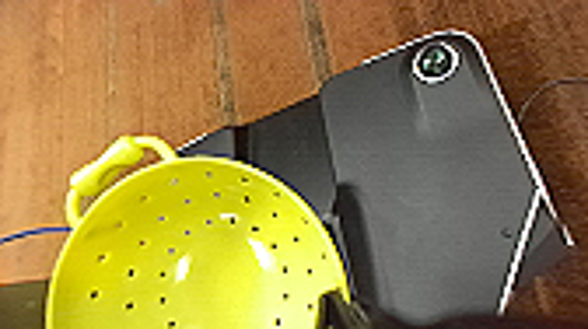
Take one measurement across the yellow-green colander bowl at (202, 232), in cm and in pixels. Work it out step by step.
Real span ~ 11.8 cm
Endpoints: (71, 232), (327, 232)
Apparent span = 327 - 71 = 256 px
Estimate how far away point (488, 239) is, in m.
0.36
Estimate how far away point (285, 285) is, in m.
0.16
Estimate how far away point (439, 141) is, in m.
0.41
